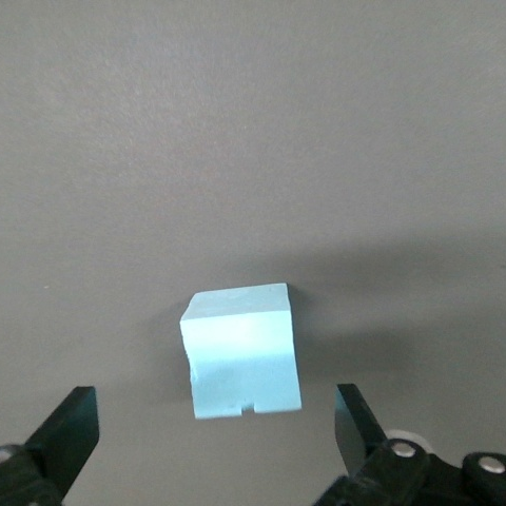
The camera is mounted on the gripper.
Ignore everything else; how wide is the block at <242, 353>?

5.7 centimeters

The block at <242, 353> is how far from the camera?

21.4 centimeters

